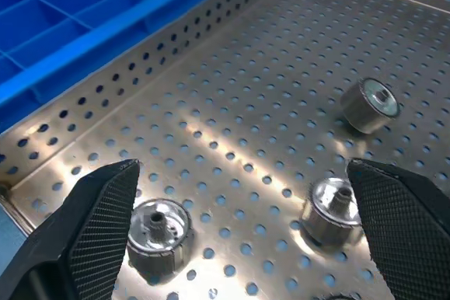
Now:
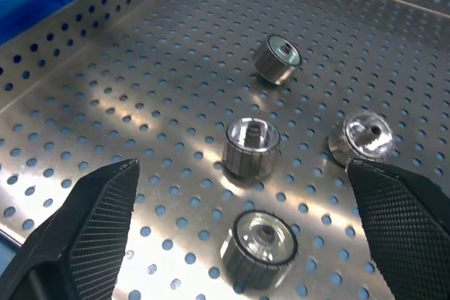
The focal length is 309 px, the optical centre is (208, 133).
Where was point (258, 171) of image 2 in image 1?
[343, 242]
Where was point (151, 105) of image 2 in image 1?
[226, 145]
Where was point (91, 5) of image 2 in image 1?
[173, 34]
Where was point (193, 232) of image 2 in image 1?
out of view
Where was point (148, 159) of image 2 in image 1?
[219, 208]
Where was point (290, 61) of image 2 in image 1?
[386, 110]
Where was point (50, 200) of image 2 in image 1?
hidden
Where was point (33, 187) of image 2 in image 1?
hidden
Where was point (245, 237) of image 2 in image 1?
out of view
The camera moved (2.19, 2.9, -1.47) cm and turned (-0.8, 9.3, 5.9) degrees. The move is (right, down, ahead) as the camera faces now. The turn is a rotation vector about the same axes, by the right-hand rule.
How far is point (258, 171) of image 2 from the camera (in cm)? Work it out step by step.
In image 1: (343, 242)
Lens distortion: small
Without the rotation = (343, 242) rotated by (0.8, -9.3, -5.9) degrees = (296, 220)
Shift in y = 220 − 171 = 49 px
Pixels from centre = 220 − 133 = 87 px
Depth = (focal length × move down − pixels from centre × move ahead) / shift = (309 × 2.9 − 87 × (-1.47)) / 49 = (896.1 − (-127.89)) / 49 = 1023.99 / 49 = 20.9 cm
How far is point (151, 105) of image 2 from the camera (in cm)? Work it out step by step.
In image 1: (226, 145)
Lens distortion: small
Without the rotation = (226, 145) rotated by (0.8, -9.3, -5.9) degrees = (177, 141)
Shift in y = 141 − 105 = 36 px
Pixels from centre = 141 − 133 = 8 px
Depth = (focal length × move down − pixels from centre × move ahead) / shift = (309 × 2.9 − 8 × (-1.47)) / 36 = (896.1 − (-11.76)) / 36 = 907.86 / 36 = 25.2 cm
